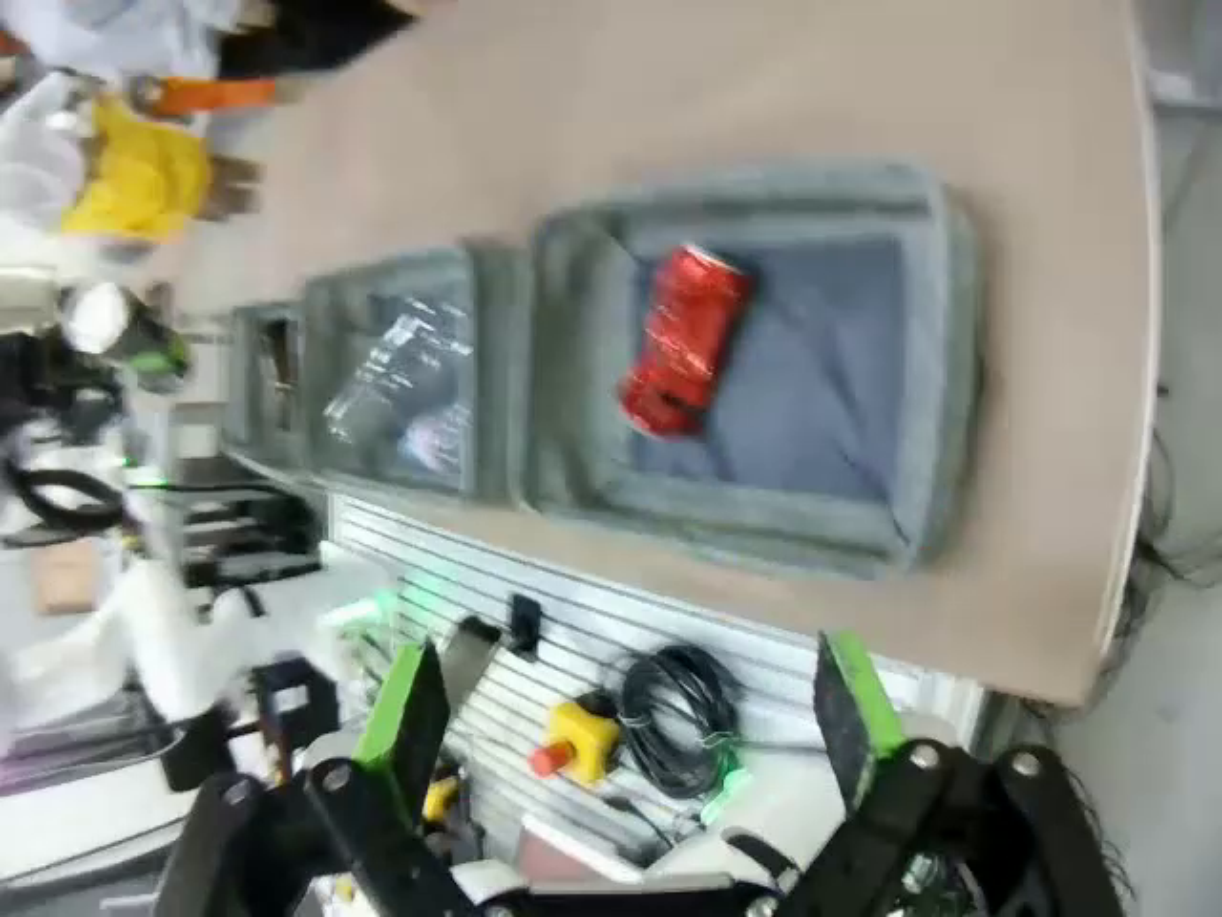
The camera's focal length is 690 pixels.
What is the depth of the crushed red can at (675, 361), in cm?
44.6
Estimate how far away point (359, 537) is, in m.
1.107
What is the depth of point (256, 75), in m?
1.105
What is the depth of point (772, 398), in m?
0.438
